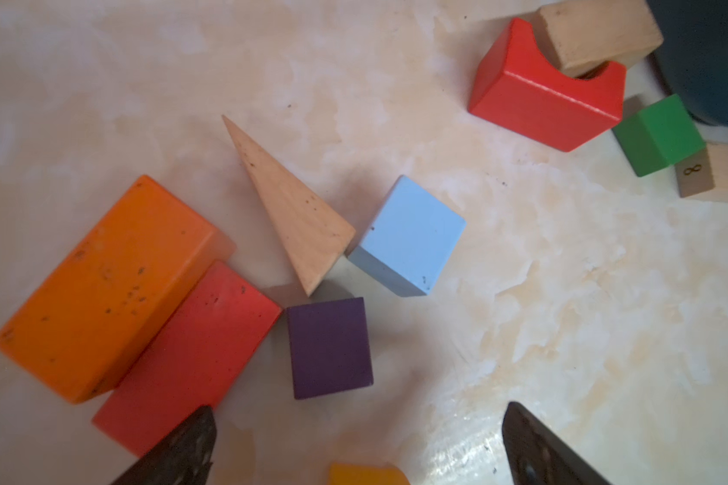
can u tell if the light blue cube at pixel column 402, row 252 is left or right of gripper
Reply in plain English.
Right, no doubt.

can u tell if the red block at pixel column 554, row 108 is left or right of gripper
Reply in plain English.
Right, no doubt.

can u tell if the orange block at pixel column 80, row 331 is left or right of gripper
Reply in plain English.
Left, no doubt.

What's the image-vertical offset of the orange block at pixel column 80, row 331 from the gripper's line in the wrist camera? Reply in plain English.
Estimate: 3.2 centimeters up.

Ignoring left-right and up-down, how far ahead of the fingers along the approach axis is the light blue cube at pixel column 402, row 252? Reply in plain English.
2.7 centimeters more.

